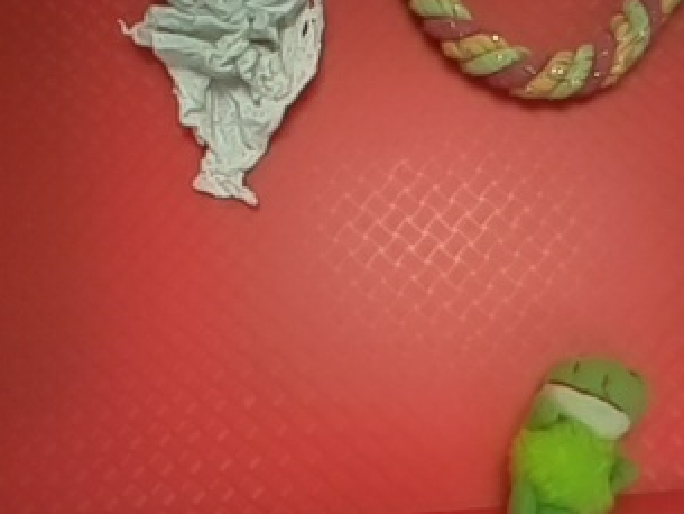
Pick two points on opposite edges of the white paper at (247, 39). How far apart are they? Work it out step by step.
True span: about 7.2 cm
Edges: (153, 6), (317, 65)
Span in the image = sqrt((317 - 153)^2 + (65 - 6)^2) = 174 px
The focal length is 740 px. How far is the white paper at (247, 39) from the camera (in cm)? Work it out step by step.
Distance = focal length * true span / span in the image = 740 * 7.2 / 174 = 30.6 cm
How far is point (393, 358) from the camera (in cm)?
28.8
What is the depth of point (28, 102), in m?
0.294
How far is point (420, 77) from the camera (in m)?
0.296
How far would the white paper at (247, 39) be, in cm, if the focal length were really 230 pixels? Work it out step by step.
Distance = focal length * true span / span in the image = 230 * 7.2 / 174 = 9.5 cm
